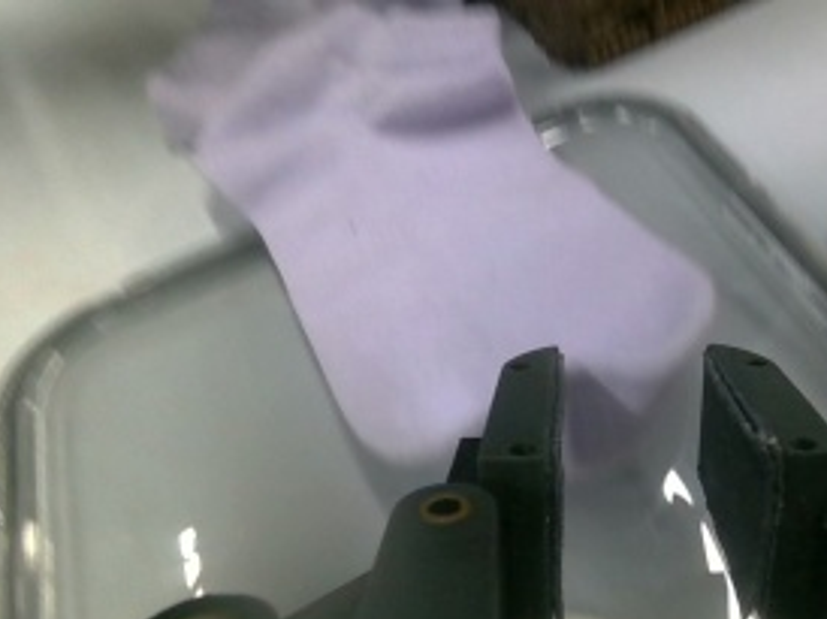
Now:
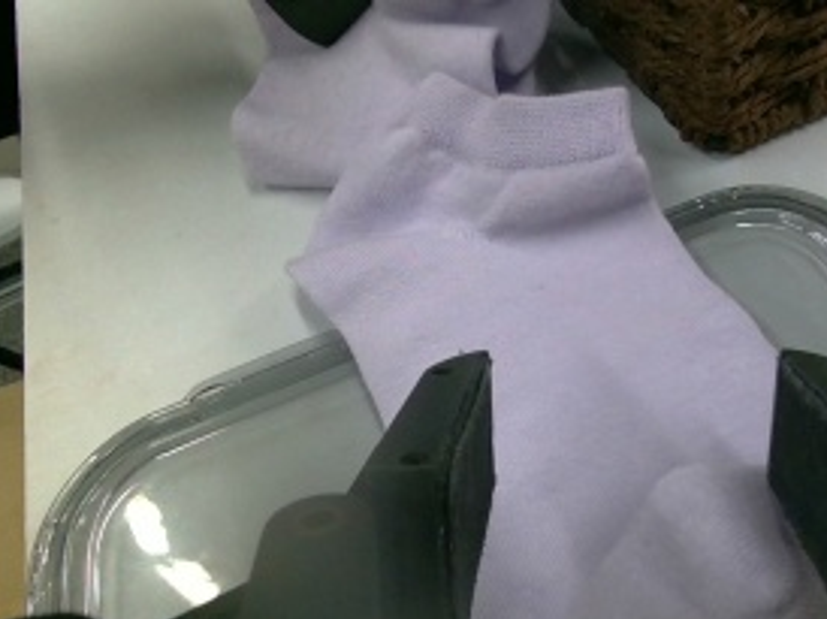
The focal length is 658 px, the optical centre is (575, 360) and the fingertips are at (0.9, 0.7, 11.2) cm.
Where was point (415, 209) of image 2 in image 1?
[307, 105]
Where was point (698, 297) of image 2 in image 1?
[569, 192]
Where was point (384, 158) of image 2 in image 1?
[276, 55]
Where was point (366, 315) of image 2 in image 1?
[273, 207]
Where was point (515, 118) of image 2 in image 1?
[396, 30]
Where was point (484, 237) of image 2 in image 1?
[372, 134]
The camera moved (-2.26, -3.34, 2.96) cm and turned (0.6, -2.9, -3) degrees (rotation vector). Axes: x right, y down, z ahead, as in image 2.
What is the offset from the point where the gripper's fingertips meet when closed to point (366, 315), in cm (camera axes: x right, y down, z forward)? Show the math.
In image 1: (273, 207)
Lens distortion: small
Corrected for the turn = (273, 207) rotated by (-0.6, 2.9, 3) degrees = (321, 203)
Disparity in y = 203 - 315 = -112 px
Pixels from centre = 203 - 360 = -157 px
Depth = (focal length * move down - pixels from centre * move ahead) / disparity = (658 * (-3.34) - (-157) * 2.96) / (-112) = (-2197.72 - (-464.72)) / (-112) = -1733 / (-112) = 15.5 cm
Right of the camera = (x - centre x) * depth / focal length = (366 - 575) * 15.5 / 658 = -4.9 cm
Down from the camera = (y - centre y) * depth / focal length = (315 - 360) * 15.5 / 658 = -1.1 cm
Offset = (right, down, depth) - fingertips = (-4.9, -1.1, 15.5) - (0.9, 0.7, 11.2) = (-5.8, -1.8, 4.3) cm
Between the fingers? no
